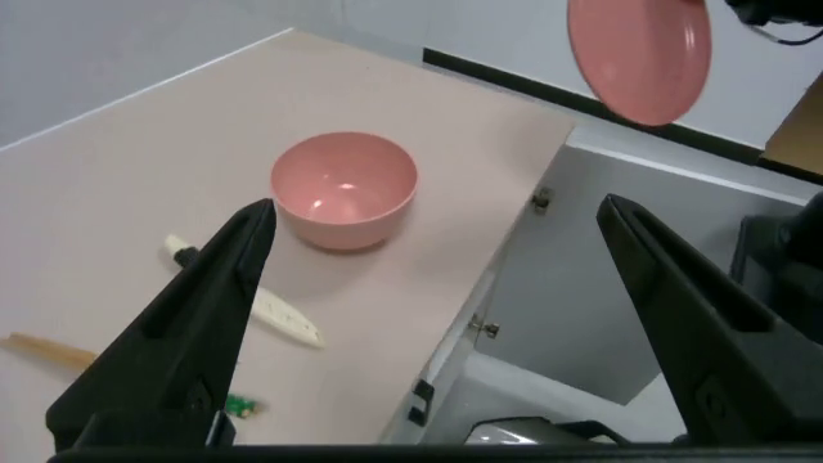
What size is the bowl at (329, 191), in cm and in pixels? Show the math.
Physical span ≈ 14.1 cm
Edges: (271, 191), (414, 191)
Span in the image = 414 − 271 = 143 px
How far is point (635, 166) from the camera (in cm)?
61.5
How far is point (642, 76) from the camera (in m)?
0.39
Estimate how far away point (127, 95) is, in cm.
64.3
